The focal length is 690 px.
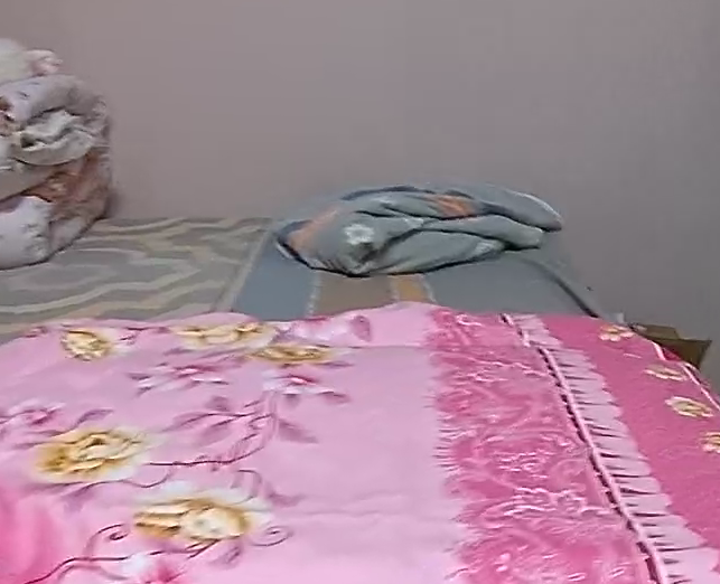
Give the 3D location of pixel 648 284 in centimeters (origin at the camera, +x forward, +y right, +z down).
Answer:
(175.7, 77.3, -4.1)

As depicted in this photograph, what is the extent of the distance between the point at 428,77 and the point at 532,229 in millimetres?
505

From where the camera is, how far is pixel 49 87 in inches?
55.57

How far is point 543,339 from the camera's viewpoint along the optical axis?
0.85 metres

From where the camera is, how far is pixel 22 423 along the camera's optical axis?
1.905ft

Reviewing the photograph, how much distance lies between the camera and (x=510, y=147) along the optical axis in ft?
5.59

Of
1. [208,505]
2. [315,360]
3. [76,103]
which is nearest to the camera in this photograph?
[208,505]

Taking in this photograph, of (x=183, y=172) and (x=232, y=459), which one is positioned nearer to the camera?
(x=232, y=459)

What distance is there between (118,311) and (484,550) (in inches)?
32.21

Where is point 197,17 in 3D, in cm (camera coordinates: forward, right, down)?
(168.4, -44.4, -73.4)

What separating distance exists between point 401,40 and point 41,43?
998 mm

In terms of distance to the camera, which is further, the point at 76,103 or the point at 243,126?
the point at 243,126

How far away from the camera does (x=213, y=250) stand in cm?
144.4

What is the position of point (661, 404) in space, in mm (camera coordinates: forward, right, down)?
(649, 306, 108)

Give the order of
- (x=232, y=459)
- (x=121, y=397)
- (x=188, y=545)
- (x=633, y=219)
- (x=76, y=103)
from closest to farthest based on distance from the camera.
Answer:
(x=188, y=545) < (x=232, y=459) < (x=121, y=397) < (x=76, y=103) < (x=633, y=219)

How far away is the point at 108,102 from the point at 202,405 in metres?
1.42

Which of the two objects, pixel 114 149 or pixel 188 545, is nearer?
pixel 188 545

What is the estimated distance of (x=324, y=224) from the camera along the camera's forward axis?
1.27 metres

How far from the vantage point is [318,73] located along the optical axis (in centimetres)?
170.4

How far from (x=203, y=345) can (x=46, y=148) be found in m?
0.85

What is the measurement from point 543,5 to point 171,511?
1.55m

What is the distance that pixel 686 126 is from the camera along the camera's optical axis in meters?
1.63

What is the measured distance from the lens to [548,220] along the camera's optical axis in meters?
1.57
